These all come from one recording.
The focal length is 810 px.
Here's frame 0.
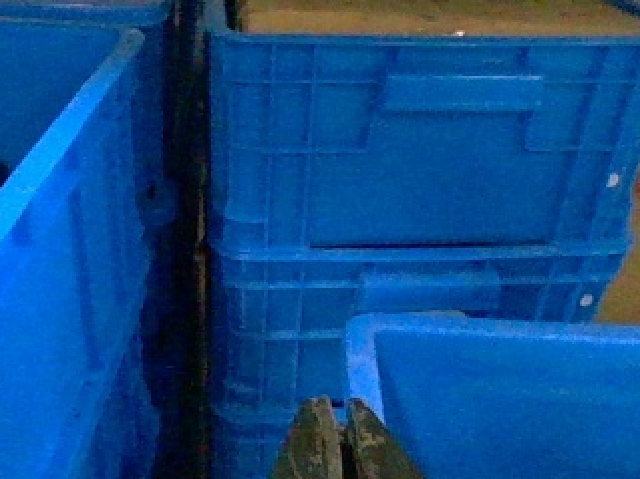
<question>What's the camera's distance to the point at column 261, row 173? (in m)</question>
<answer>0.559 m.</answer>
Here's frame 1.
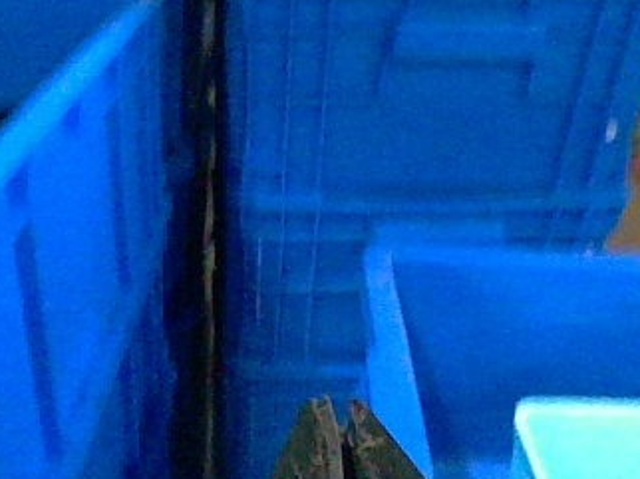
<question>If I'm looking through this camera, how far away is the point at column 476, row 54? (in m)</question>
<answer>0.576 m.</answer>
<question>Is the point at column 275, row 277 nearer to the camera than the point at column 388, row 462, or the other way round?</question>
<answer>The point at column 388, row 462.</answer>
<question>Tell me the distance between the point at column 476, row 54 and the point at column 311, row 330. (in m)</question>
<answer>0.260 m.</answer>
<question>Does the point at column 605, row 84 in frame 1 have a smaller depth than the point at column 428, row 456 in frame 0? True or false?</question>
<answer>False.</answer>
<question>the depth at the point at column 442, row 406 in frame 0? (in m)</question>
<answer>0.512 m.</answer>
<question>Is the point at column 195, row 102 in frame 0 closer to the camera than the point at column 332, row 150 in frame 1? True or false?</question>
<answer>False.</answer>
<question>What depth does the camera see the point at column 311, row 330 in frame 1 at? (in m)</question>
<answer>0.681 m.</answer>
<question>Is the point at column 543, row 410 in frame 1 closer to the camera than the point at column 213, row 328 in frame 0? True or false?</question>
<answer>True.</answer>
